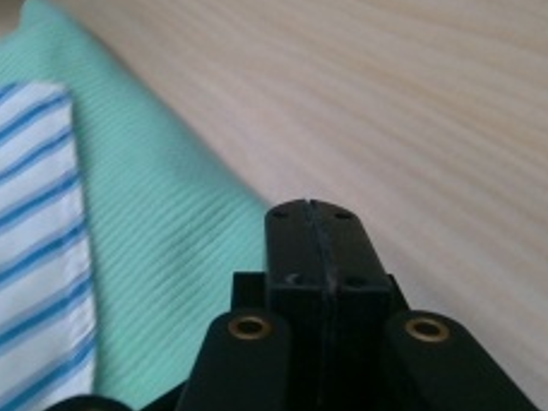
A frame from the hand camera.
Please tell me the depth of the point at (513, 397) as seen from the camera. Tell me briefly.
Close to 57 mm.

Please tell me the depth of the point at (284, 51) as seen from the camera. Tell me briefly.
Close to 191 mm.

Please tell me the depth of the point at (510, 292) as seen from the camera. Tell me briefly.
Close to 144 mm.

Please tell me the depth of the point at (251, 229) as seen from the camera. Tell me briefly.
Close to 147 mm.

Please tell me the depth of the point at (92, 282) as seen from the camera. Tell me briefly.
Close to 145 mm.

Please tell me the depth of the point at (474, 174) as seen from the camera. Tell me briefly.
Close to 162 mm.

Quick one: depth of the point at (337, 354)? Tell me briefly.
Approximately 74 mm.

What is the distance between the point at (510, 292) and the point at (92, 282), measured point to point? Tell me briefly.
Around 115 mm.

